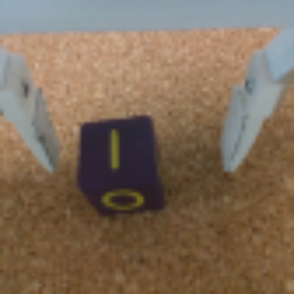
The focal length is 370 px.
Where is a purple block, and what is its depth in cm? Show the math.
Position in the image: (117, 173)
Edge pixels: (80, 170), (156, 161)
Span in the image = sqrt((156 - 80)**2 + (170 - 161)**2) = 77 px
Real span ~ 3.3 cm
Depth = focal length * real span / span in the image = 370 * 3.3 / 77 = 15.9 cm
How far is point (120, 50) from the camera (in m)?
0.245
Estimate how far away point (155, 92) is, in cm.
22.4
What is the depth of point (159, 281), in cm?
17.1
